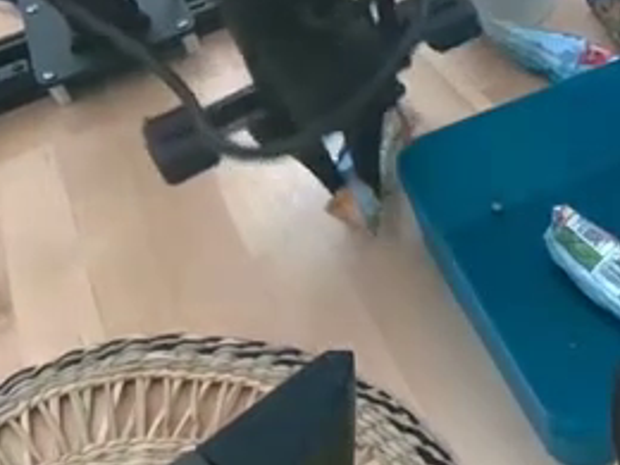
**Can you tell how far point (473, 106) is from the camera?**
around 51.5cm

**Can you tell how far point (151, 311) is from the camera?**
around 46.5cm

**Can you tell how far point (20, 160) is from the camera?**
around 59.1cm

